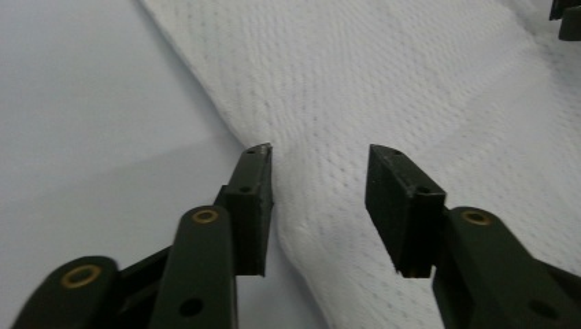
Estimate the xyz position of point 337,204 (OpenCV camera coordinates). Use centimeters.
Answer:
(1.9, 1.7, 12.3)

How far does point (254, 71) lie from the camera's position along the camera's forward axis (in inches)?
5.67

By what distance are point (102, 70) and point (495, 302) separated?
0.482 feet

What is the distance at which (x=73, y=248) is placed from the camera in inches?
3.91

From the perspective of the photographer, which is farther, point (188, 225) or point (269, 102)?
point (269, 102)

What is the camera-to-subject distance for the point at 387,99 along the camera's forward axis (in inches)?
6.54

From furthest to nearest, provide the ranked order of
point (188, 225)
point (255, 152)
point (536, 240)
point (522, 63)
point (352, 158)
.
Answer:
point (522, 63)
point (536, 240)
point (352, 158)
point (255, 152)
point (188, 225)

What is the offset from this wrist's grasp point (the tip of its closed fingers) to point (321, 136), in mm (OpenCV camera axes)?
(5, -15, 31)

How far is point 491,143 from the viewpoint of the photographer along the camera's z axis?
0.582 feet

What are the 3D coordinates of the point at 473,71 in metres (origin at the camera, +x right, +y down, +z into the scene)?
(0.124, -0.063, 0.200)

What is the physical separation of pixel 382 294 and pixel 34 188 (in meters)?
0.130

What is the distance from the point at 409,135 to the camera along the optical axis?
0.163 meters

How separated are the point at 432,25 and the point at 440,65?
0.107 ft

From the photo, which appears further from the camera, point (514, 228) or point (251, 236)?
point (514, 228)

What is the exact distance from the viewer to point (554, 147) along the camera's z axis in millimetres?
201

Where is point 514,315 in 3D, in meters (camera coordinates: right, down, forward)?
(0.035, 0.024, 0.046)

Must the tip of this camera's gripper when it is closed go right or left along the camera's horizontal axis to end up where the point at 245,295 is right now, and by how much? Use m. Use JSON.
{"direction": "left", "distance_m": 0.027}

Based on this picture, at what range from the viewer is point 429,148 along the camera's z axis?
0.538 ft

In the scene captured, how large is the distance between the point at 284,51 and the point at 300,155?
5.7cm

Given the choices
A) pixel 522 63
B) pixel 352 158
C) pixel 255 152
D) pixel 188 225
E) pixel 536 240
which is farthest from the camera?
pixel 522 63

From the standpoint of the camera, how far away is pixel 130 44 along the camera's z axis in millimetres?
129

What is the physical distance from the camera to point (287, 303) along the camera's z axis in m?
0.115

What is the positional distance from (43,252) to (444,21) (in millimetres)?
255

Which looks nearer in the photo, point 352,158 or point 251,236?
point 251,236

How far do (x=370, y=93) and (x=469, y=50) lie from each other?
10.0 cm

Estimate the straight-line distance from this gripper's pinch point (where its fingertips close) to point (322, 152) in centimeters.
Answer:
3.0

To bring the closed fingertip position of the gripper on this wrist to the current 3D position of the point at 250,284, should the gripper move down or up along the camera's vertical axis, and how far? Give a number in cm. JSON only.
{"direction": "down", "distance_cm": 4.4}
